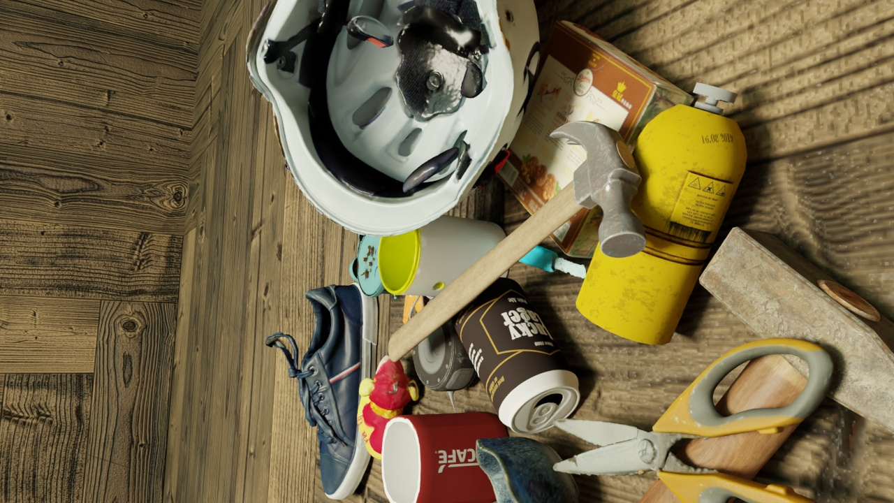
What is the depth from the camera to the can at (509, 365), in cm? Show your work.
Opposite edges: (474, 300), (552, 427)
Physical span parallel to the image plane: about 12.8 cm
Span in the image = sqrt((552 - 474)^2 + (427 - 300)^2) = 149 px
Focal length: about 640 px
Depth = focal length * physical span / span in the image = 640 * 12.8 / 149 = 55.0 cm
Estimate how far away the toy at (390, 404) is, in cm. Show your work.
Opposite edges: (387, 356), (377, 459)
Physical span parallel to the image plane: about 12.4 cm
Span in the image = sqrt((387 - 377)^2 + (459 - 356)^2) = 103 px
Depth = focal length * physical span / span in the image = 640 * 12.4 / 103 = 77.0 cm
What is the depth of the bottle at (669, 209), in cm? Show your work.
Opposite edges: (717, 87), (621, 337)
Physical span parallel to the image plane: about 17.7 cm
Span in the image = sqrt((717 - 621)^2 + (337 - 87)^2) = 268 px
Depth = focal length * physical span / span in the image = 640 * 17.7 / 268 = 42.3 cm
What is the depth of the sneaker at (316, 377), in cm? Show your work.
Opposite edges: (343, 284), (331, 499)
Physical span parallel to the image plane: about 29.1 cm
Span in the image = sqrt((343 - 331)^2 + (499 - 284)^2) = 215 px
Depth = focal length * physical span / span in the image = 640 * 29.1 / 215 = 86.6 cm
